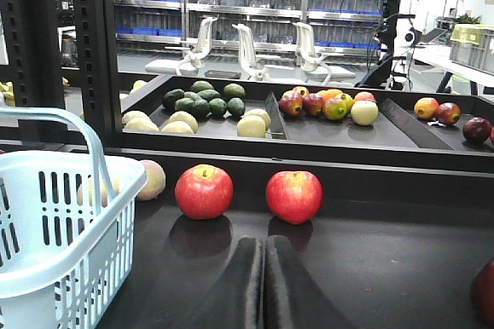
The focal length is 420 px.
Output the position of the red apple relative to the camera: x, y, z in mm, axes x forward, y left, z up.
(689, 97, -44)
